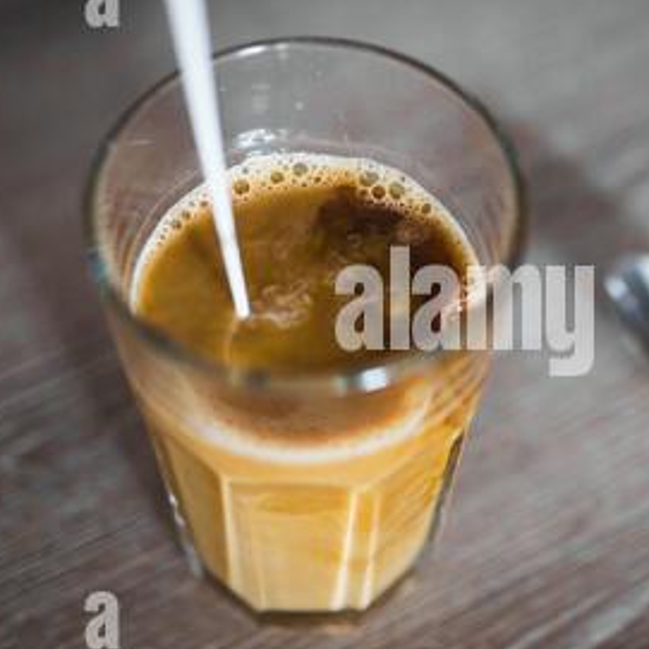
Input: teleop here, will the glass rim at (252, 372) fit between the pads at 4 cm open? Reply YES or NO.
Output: NO.
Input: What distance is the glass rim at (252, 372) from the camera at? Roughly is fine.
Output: Around 40 cm.
